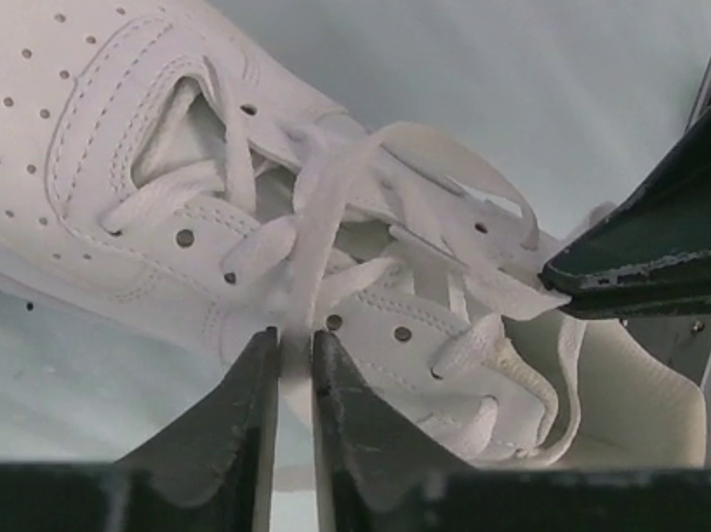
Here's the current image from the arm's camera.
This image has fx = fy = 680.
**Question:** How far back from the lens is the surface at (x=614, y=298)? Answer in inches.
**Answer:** 6.1 in

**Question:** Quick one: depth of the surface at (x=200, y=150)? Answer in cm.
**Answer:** 14.8 cm

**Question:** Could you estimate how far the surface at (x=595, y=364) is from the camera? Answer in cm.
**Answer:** 23.5 cm

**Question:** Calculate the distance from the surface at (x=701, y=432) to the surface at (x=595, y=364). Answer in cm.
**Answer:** 3.7 cm

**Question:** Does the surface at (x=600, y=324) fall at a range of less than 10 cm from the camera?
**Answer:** no

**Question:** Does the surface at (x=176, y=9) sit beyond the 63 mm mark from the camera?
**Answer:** yes

